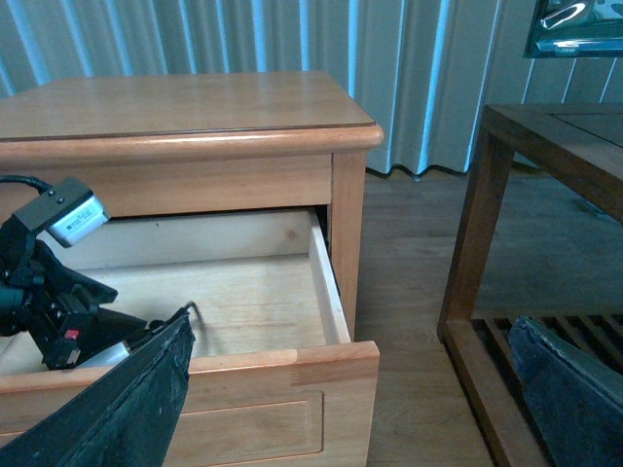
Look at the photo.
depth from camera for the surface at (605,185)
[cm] 34.4
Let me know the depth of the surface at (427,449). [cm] 61.0
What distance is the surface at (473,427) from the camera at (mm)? 638
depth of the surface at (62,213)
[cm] 27.0
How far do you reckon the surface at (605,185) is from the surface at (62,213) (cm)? 44.6
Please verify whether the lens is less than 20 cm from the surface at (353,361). no
